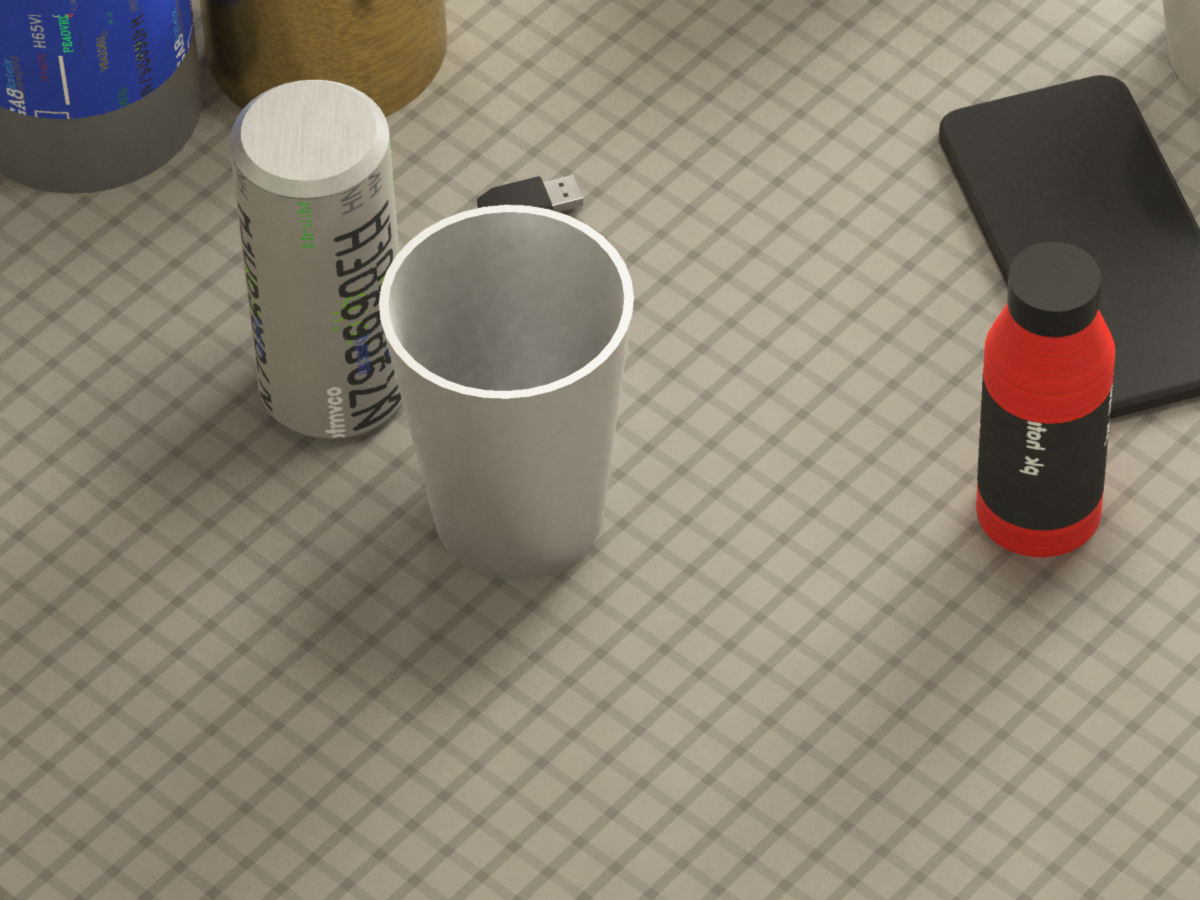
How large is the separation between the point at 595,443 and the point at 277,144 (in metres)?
0.144

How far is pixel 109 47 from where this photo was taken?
1.800 metres

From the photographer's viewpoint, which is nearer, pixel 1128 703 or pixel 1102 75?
pixel 1128 703

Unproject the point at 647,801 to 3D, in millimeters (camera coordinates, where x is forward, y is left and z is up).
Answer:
(1678, -16, -116)

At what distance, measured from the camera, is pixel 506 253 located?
1.705 meters

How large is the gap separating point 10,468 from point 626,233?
0.239 meters

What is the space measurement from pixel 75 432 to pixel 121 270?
0.248 ft

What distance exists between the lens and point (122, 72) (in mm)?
1812

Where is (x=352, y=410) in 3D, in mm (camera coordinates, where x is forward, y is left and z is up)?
(1763, 86, 14)

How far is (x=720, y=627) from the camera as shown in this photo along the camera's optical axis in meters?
1.723

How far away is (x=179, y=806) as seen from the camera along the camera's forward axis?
1.682m

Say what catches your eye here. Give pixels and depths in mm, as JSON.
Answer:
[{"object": "can", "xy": [317, 254], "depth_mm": 1697}, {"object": "cup", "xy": [511, 334], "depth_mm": 1732}]

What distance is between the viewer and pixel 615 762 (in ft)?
5.540

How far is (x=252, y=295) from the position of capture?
5.692 ft

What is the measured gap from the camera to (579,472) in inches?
66.72

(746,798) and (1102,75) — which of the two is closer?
(746,798)

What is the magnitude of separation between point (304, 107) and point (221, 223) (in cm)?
15.6
